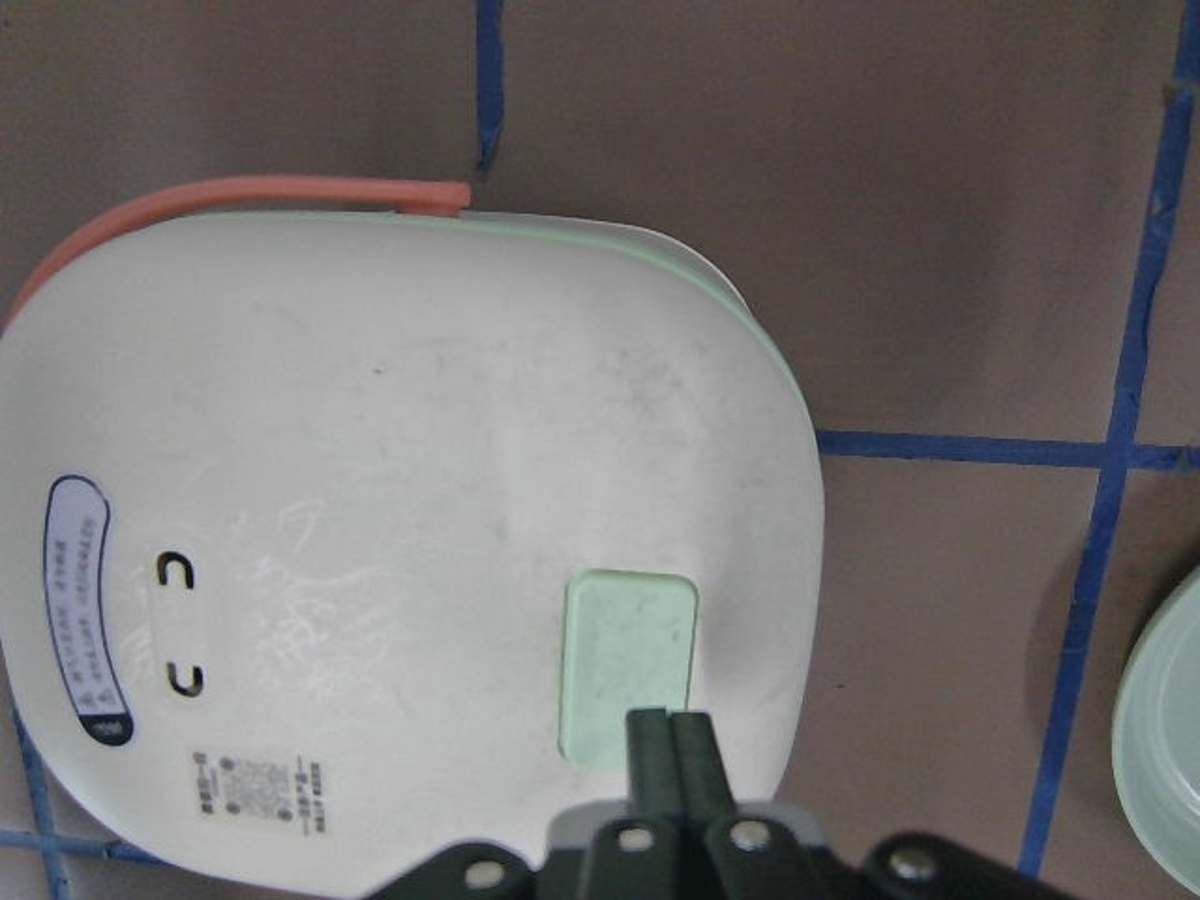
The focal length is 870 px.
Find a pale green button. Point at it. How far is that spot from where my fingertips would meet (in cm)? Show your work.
Where the fingertips would meet: at (670, 770), depth ≈ 16.0 cm
Pale green button: at (630, 619), depth ≈ 16.9 cm
Ahead = object depth - fingertip depth = 16.9 - 16.0 = 0.9 cm
Right of the fingertips ≈ -0.7 cm
Down from the fingertips ≈ -2.6 cm
Distance = √(ahead² + right² + down²) = √(0.9² + (-0.7)² + (-2.6)²) = 2.8 cm
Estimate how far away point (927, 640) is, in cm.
36.4
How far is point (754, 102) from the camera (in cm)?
31.1
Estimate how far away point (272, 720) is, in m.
0.184
